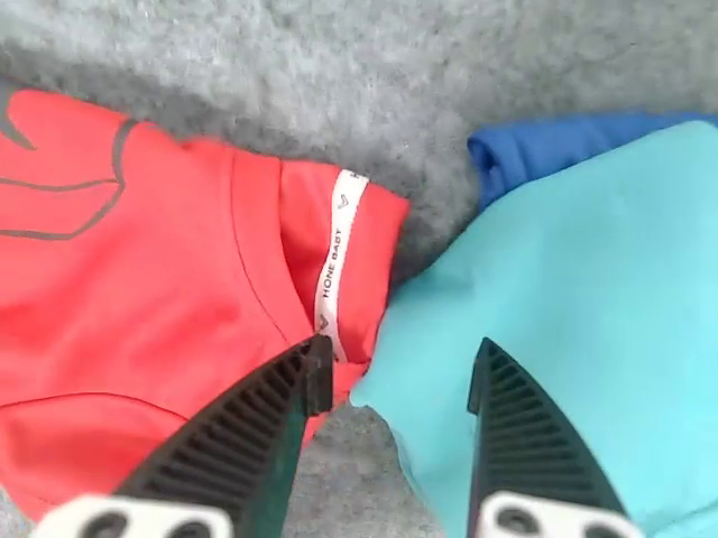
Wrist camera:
- the blue shirt at x=550, y=146 observed depth: 17.4 cm
- the point at x=689, y=184 camera distance: 16.5 cm
- distance from camera to the teal shirt at x=583, y=280: 17.0 cm
- the white neck label at x=337, y=252–the point at x=489, y=261 distance: 5.3 cm
- distance camera to the point at x=660, y=466: 19.3 cm
- the blue shirt at x=550, y=146–the point at x=594, y=222 distance: 3.0 cm
- the point at x=385, y=48 depth: 18.4 cm
